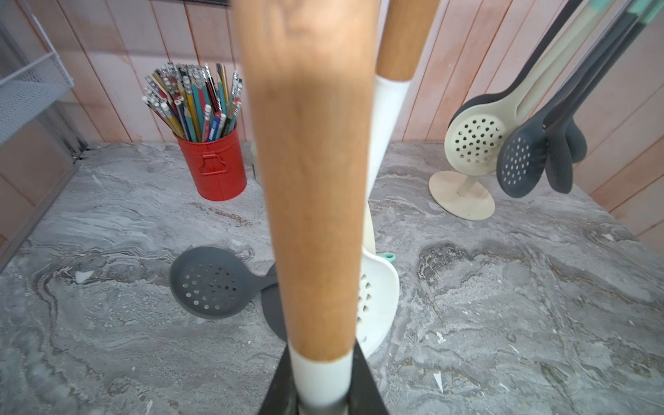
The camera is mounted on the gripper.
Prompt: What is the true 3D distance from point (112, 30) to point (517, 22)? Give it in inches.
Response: roughly 30.3in

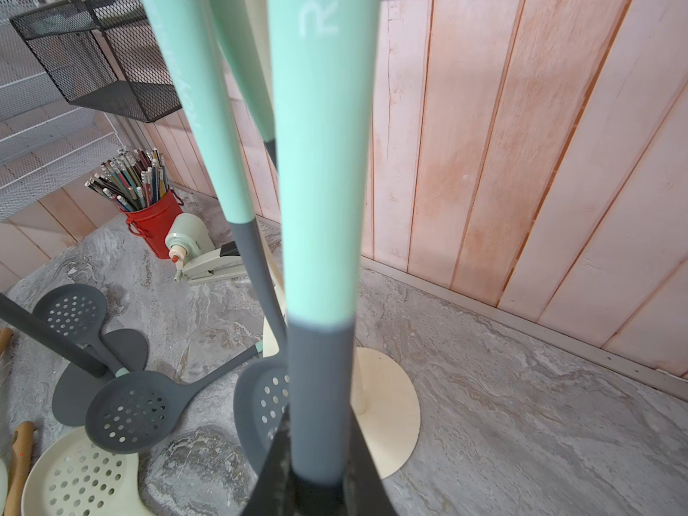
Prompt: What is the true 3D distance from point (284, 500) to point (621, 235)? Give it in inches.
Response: roughly 14.6in

